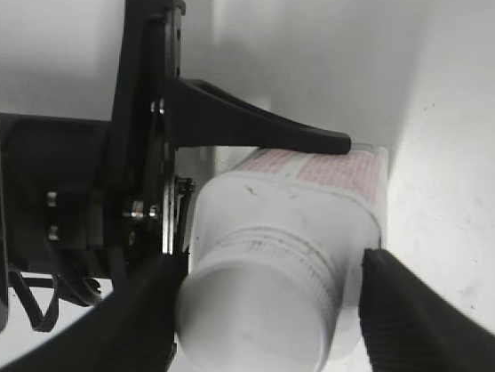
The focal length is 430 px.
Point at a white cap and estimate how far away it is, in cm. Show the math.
Pixel: (256, 319)
Edges: (177, 326), (334, 310)
Span in the image = √((334 - 177)² + (326 - 310)²) = 158 px
True span ≈ 3.6 cm
Distance = focal length · true span / span in the image = 430 · 3.6 / 158 = 9.8 cm
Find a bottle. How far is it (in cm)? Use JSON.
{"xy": [285, 225], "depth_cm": 10.8}
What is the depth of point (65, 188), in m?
0.140
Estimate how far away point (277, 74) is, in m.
0.206
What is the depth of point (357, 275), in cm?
11.1
